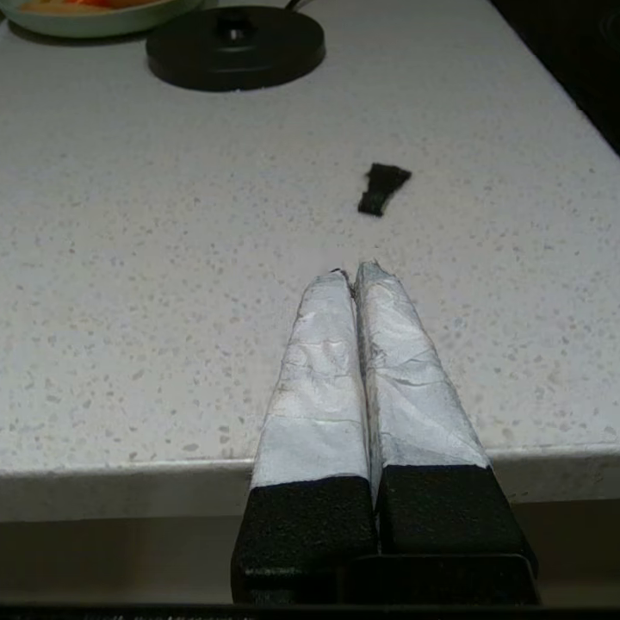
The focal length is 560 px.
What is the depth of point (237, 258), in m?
0.27
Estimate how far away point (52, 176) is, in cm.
31.8
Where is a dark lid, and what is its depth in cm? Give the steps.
Position in the image: (233, 48)
Edge pixels: (147, 54), (323, 42)
Span in pixels = √((323 − 147)² + (54 − 42)²) = 176 px
Physical span ≈ 13.1 cm
Depth = focal length × physical span ÷ span in pixels = 560 × 13.1 ÷ 176 = 41.7 cm
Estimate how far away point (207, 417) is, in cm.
20.8
